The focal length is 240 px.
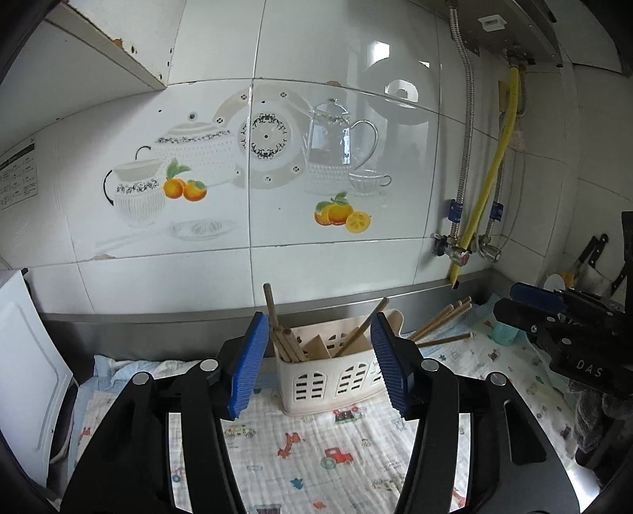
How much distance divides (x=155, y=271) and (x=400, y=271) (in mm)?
448

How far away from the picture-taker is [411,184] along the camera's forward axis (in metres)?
0.402

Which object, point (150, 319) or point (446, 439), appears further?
point (150, 319)

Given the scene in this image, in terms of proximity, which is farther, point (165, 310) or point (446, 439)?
point (165, 310)

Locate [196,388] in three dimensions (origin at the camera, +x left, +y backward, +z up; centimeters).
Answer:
(4.1, -6.5, -4.4)

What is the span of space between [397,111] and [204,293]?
17.17 inches

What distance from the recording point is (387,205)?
40.4 centimetres

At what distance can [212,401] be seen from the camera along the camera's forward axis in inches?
2.46

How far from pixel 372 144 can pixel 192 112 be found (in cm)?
27.1

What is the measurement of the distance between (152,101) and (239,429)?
0.487 meters

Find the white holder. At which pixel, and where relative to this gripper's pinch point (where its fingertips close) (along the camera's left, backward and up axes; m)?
[336, 378], offset (-0.023, -0.165, -0.128)

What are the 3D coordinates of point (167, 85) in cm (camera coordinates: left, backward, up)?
(20.6, -22.2, 23.1)

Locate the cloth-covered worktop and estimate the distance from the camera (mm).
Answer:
(317, 451), 264 mm

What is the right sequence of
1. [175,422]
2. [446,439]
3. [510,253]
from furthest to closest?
[510,253], [175,422], [446,439]

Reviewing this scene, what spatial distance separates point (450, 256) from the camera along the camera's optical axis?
44.0cm

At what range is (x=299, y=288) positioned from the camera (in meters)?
0.416

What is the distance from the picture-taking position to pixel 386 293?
46.7 centimetres

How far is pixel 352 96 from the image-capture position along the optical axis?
12.22 inches

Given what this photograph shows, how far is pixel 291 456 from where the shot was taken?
0.252m
